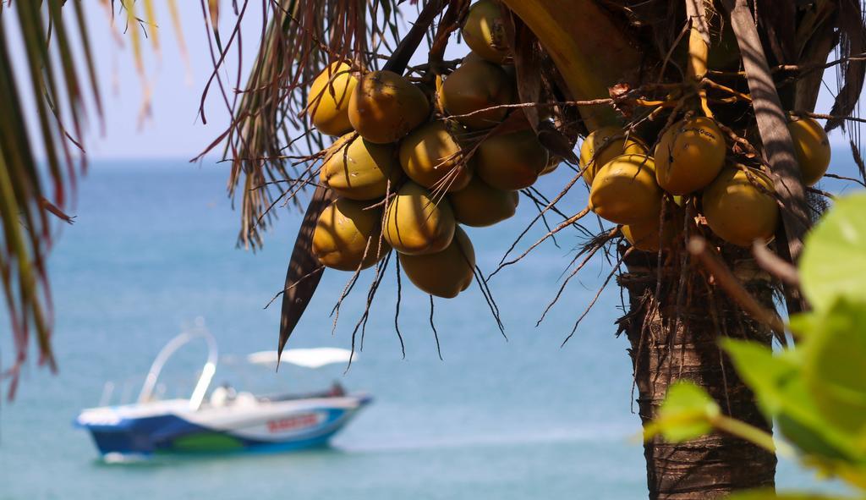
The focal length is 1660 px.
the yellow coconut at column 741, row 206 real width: 0.23 m
